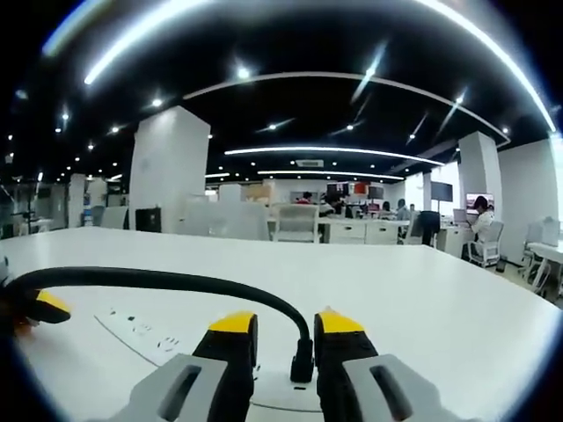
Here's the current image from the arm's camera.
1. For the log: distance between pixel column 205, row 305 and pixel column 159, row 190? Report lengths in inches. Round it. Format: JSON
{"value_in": 106}
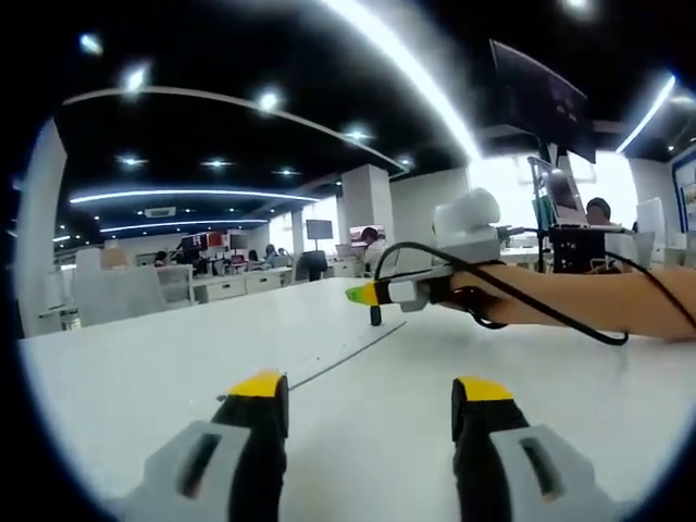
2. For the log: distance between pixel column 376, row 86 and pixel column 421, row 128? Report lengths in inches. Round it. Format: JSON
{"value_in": 51}
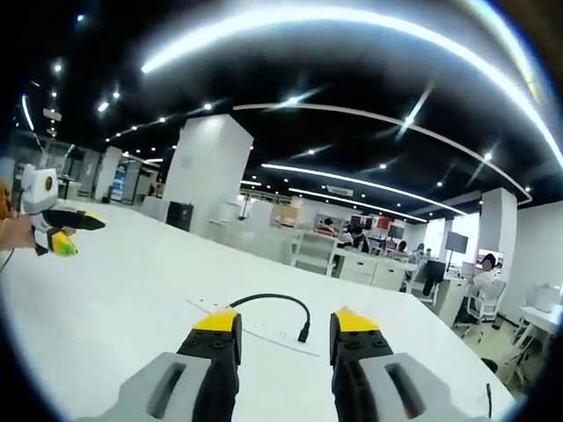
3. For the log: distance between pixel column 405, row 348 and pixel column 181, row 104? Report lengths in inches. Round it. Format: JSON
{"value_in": 174}
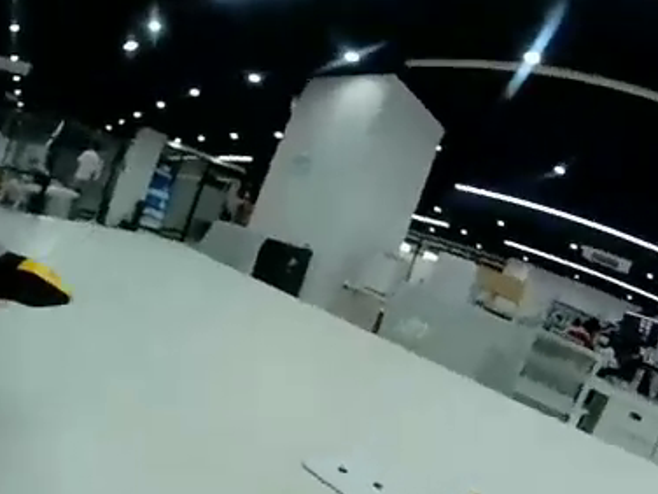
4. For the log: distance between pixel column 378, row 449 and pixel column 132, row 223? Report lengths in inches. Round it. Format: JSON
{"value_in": 295}
